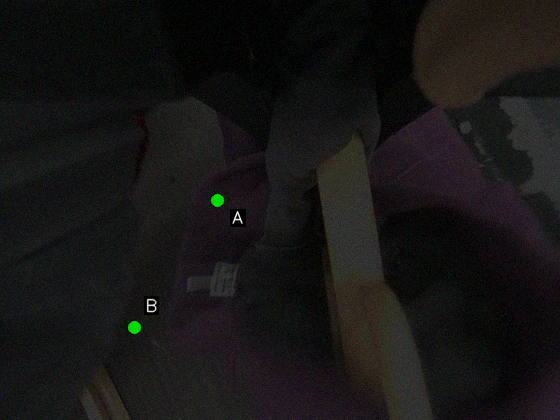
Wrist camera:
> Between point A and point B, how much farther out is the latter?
by 0.307 m
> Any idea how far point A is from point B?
~0.373 m
